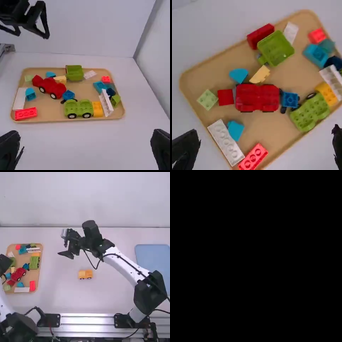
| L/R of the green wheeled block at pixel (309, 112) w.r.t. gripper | right |
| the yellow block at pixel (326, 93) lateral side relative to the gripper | right |
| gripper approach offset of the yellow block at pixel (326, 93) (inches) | 9.0 |
